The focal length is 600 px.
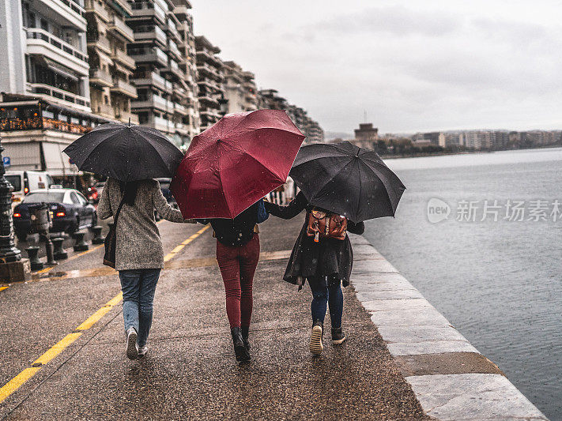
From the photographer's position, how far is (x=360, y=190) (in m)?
4.52

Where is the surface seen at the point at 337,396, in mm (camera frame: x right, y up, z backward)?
(366, -1211, -3897)

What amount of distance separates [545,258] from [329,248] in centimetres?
1794

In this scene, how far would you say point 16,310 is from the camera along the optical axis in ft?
23.8

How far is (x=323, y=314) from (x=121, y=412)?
1779 millimetres

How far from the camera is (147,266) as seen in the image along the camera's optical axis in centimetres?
478

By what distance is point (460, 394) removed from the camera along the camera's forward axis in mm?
3803

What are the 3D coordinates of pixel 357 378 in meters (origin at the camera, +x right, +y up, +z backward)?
(0.54, -1.18, -4.21)

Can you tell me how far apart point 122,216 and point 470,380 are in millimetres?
2896

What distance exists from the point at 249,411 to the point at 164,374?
1.07m

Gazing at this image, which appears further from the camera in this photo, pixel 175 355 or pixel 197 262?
pixel 197 262

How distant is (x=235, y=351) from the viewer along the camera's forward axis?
15.3ft

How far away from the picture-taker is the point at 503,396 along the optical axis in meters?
3.77

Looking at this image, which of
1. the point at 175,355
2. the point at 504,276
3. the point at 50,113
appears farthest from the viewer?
the point at 50,113

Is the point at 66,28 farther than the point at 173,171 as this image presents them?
Yes

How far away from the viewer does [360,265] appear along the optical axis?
930 centimetres

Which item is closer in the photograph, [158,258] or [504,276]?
[158,258]

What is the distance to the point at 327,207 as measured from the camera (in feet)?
14.6

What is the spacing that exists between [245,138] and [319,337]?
163cm

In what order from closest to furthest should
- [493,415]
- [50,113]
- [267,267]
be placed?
[493,415]
[267,267]
[50,113]

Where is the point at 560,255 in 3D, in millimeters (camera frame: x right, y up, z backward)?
(9728, -1570, -20776)

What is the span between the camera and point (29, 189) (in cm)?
2354

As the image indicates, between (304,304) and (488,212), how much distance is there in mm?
36311
